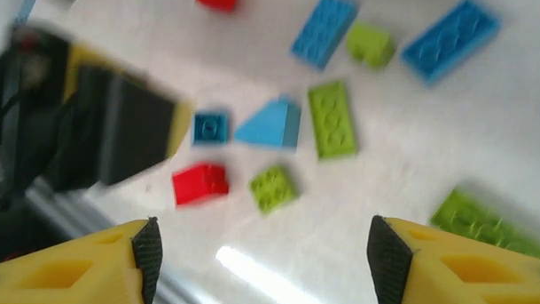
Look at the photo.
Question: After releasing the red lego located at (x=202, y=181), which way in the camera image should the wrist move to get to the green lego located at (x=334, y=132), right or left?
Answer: right

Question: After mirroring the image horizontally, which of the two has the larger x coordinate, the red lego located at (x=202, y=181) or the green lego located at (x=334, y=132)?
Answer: the red lego

